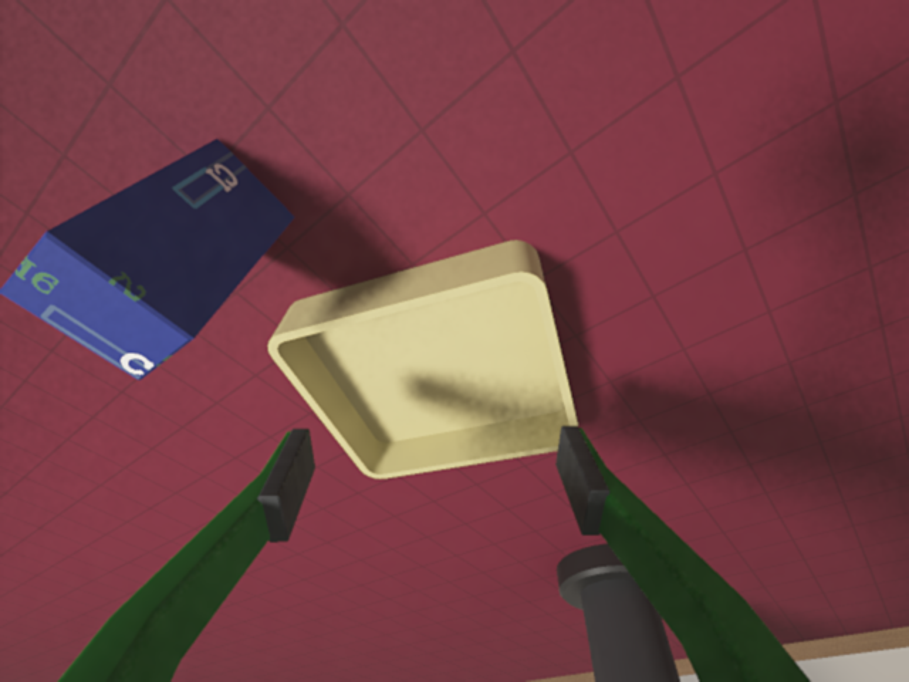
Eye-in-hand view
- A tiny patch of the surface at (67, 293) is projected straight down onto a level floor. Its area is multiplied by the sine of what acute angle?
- roughly 90°
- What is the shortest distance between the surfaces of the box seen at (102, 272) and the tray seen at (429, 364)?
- roughly 29 mm
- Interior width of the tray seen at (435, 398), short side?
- roughly 101 mm
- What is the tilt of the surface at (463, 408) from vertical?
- roughly 90°
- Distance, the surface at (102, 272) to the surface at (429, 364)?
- roughly 139 mm
